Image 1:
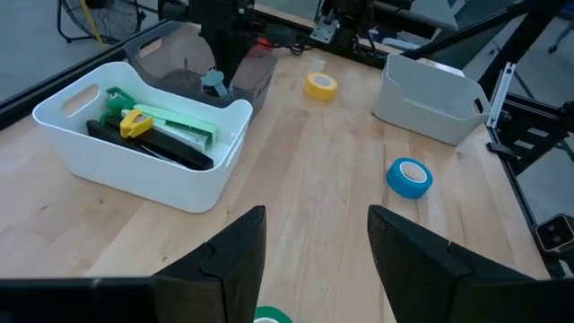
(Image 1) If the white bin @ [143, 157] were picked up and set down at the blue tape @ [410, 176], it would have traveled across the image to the right.
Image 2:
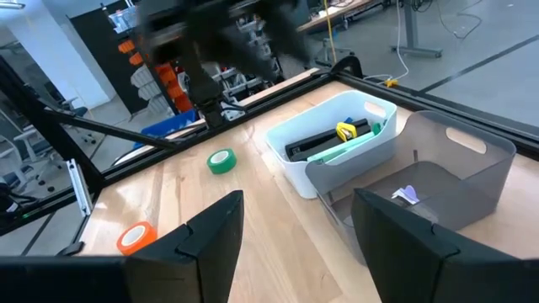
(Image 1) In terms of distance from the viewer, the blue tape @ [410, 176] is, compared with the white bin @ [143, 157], farther.
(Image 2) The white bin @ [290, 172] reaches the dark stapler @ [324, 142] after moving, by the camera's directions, 0.066 m right, 0.047 m up and 0.079 m forward.
